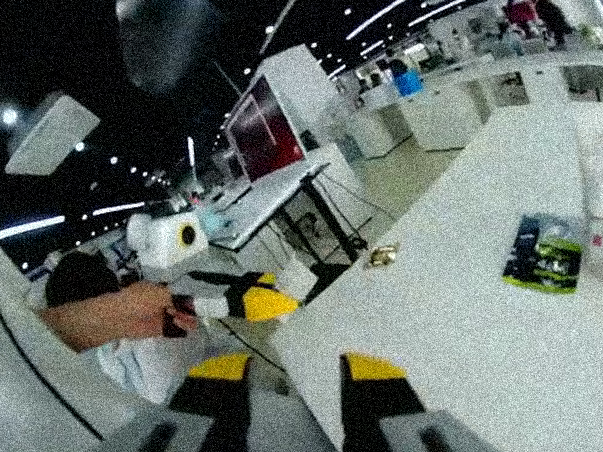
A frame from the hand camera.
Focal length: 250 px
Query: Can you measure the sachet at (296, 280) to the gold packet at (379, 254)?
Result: ~29.2 centimeters.
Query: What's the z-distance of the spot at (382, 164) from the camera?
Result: ~338.7 centimeters.
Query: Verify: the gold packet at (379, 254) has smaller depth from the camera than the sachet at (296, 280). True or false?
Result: False.
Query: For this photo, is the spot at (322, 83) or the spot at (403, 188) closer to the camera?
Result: The spot at (403, 188).
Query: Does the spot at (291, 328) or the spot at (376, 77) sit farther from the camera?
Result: The spot at (376, 77).
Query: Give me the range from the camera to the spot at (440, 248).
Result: ~37.5 centimeters.
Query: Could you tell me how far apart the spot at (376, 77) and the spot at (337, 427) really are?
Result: ~587.5 centimeters.
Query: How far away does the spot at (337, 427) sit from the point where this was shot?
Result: ~21.7 centimeters.
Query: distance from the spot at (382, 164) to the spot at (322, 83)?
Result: ~227.3 centimeters.
